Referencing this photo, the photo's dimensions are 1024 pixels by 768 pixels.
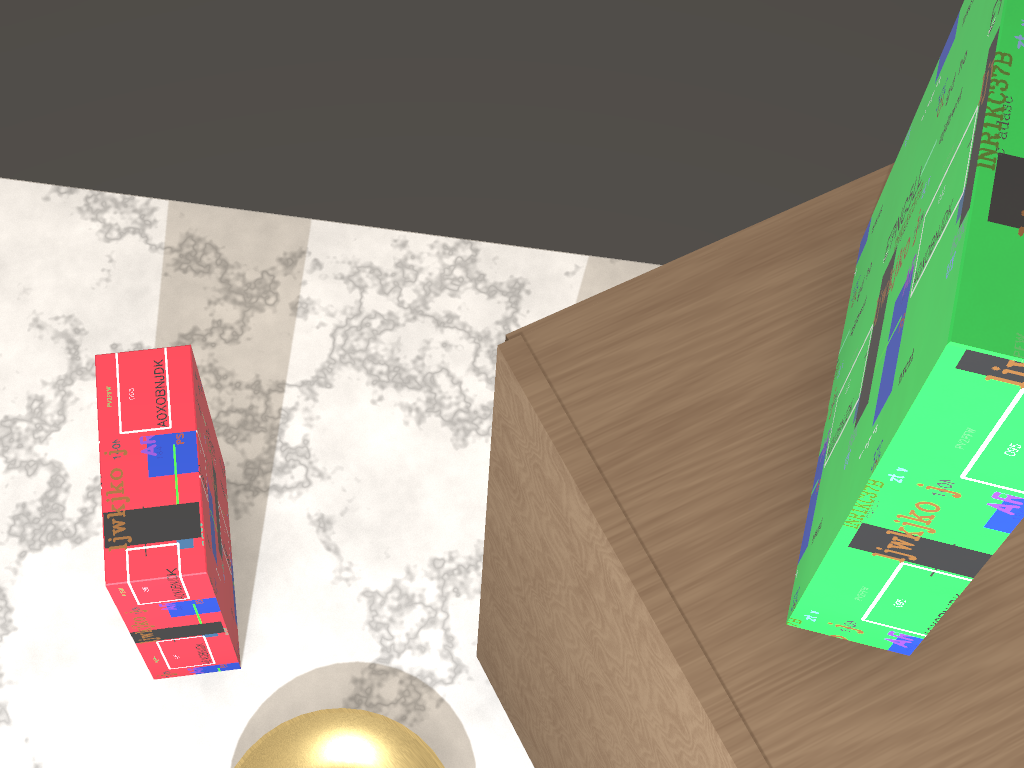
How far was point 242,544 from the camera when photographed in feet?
4.335

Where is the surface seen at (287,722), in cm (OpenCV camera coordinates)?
(-15.5, 23.4, 123.2)

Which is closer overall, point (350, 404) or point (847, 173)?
point (350, 404)

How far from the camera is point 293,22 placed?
240.7 cm

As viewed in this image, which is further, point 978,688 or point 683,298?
point 683,298

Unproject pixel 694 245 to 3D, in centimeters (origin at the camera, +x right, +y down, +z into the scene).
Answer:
(23.4, -17.7, 228.2)

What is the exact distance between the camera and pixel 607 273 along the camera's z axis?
4.697ft

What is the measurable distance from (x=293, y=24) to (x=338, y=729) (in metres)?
1.382

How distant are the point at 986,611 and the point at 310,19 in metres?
1.792

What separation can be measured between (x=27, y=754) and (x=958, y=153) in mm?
875

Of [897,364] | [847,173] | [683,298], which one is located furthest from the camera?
[847,173]

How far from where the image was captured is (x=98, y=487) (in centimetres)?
133.6

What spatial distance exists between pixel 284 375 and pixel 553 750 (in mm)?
390

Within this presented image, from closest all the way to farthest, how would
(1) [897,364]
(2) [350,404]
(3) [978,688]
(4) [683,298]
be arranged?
1. (1) [897,364]
2. (3) [978,688]
3. (4) [683,298]
4. (2) [350,404]

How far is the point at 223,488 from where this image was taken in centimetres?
130.6

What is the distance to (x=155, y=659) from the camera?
4.044 feet

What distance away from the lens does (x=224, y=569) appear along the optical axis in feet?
4.039

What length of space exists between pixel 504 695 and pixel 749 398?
48.1 centimetres

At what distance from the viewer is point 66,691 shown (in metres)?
1.269

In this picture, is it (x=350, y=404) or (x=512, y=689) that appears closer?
(x=512, y=689)

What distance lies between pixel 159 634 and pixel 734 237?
0.525 metres

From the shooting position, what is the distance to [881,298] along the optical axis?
28.66 inches

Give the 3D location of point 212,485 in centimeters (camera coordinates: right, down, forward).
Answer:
(-20.3, 6.9, 120.8)
